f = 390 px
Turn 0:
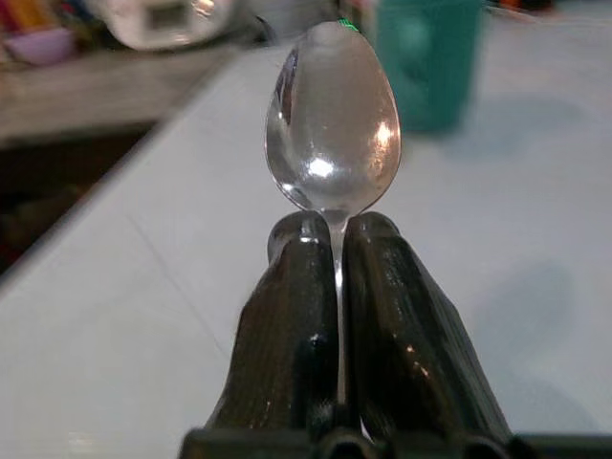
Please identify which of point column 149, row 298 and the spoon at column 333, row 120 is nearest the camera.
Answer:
spoon at column 333, row 120
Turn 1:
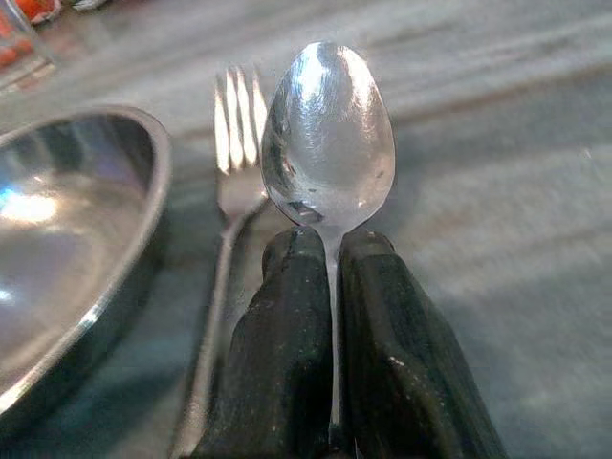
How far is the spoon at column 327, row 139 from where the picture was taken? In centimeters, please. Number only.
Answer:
12.1
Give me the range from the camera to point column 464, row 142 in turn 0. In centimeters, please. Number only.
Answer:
29.5
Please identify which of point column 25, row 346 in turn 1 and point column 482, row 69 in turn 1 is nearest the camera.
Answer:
point column 25, row 346 in turn 1
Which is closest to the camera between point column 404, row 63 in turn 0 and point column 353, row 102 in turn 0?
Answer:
point column 353, row 102 in turn 0
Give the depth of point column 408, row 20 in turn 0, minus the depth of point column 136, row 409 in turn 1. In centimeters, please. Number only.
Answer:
14.0
